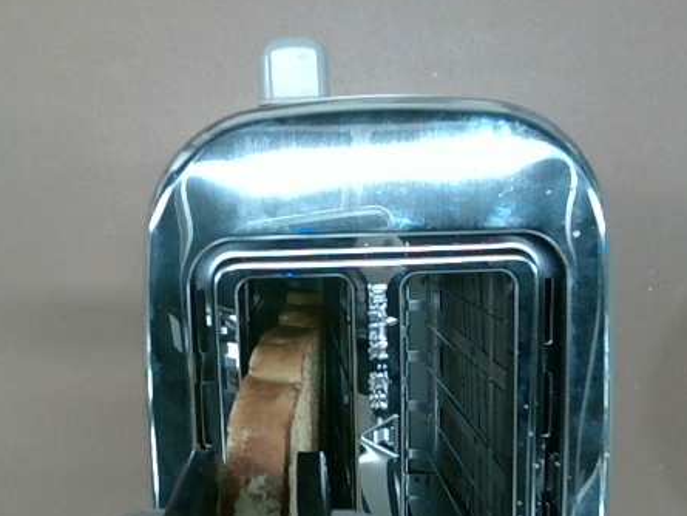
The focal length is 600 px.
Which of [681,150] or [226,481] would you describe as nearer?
[226,481]

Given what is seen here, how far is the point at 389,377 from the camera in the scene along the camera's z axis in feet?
0.63

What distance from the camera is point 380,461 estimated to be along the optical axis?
0.20m

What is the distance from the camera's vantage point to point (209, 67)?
0.35 metres

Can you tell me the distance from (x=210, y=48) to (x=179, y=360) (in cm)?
23.1

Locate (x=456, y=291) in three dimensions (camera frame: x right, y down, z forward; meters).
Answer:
(0.049, 0.015, 0.267)

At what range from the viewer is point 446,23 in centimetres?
36.2

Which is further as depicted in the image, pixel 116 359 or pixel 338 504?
pixel 116 359

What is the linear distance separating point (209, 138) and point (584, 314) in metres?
0.13

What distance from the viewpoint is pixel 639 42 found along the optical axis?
0.37 m

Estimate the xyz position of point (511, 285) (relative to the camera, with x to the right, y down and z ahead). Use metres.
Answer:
(0.054, 0.009, 0.197)

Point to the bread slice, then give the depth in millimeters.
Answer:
(264, 424), 153 millimeters

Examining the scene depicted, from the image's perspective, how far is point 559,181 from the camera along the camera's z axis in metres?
0.19

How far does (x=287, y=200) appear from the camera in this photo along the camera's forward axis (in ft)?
0.60

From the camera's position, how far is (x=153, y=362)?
18.8cm

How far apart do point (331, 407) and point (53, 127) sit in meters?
0.26

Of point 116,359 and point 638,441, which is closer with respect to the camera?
point 116,359

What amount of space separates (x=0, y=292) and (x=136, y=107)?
14.5 centimetres
